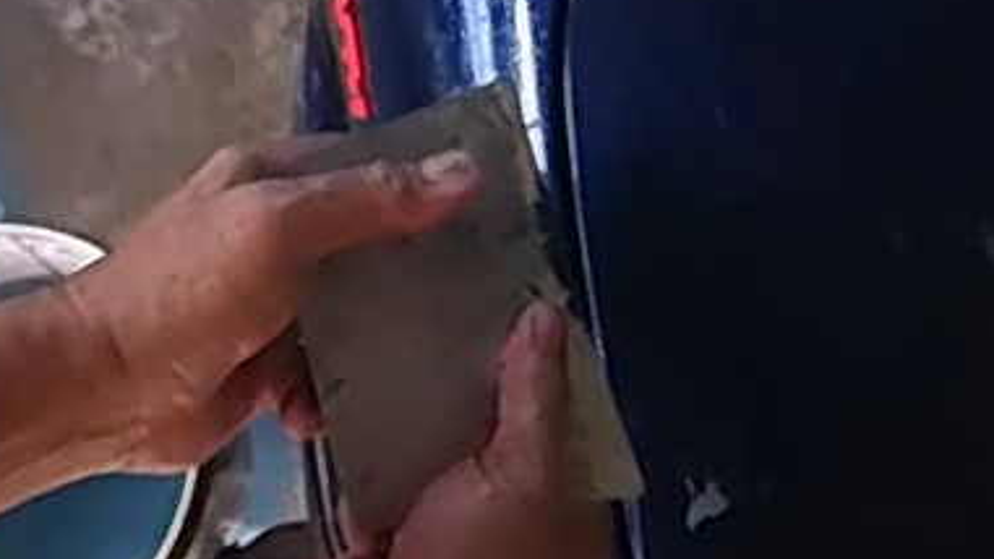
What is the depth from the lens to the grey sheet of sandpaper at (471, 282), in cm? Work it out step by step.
Edge pixels: (476, 86), (614, 502)
Real size parallel to the image plane ≈ 14.2 cm
Apparent size = √((614 − 476)² + (502 − 86)²) = 438 px
Focal length ≈ 1500 px
Depth = focal length × real size ÷ apparent size = 1500 × 14.2 ÷ 438 = 48.6 cm
